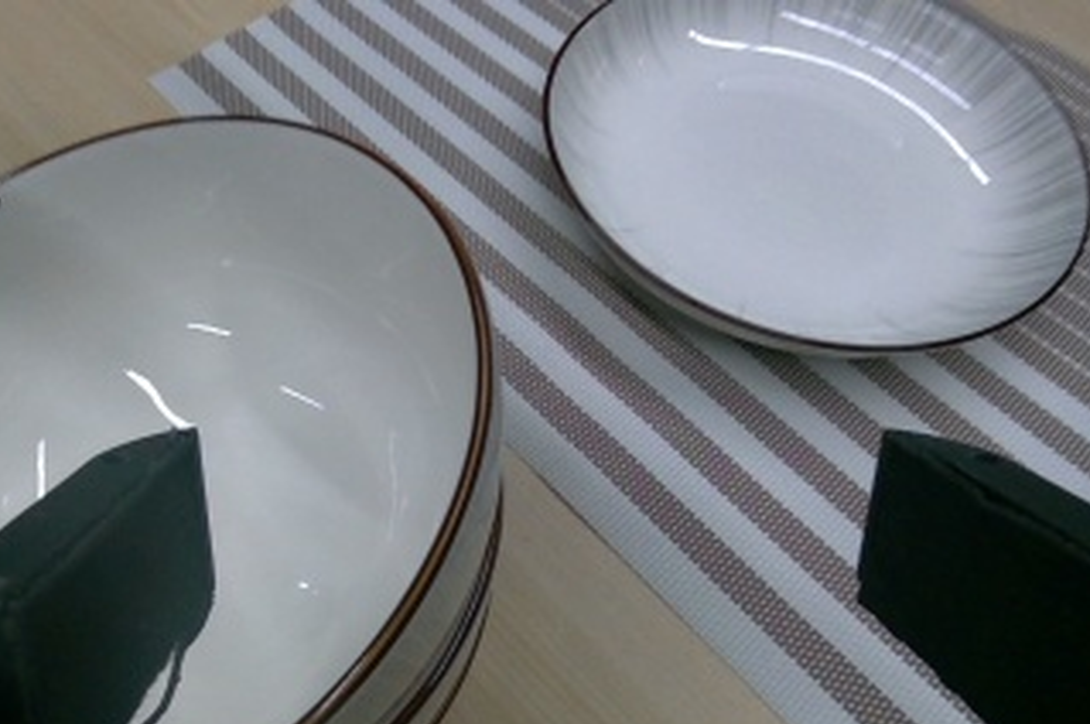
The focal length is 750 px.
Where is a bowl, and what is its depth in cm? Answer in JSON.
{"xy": [821, 162], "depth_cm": 27.9}
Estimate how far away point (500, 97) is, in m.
0.302
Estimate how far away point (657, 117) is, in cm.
28.8
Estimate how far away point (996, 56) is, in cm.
27.2
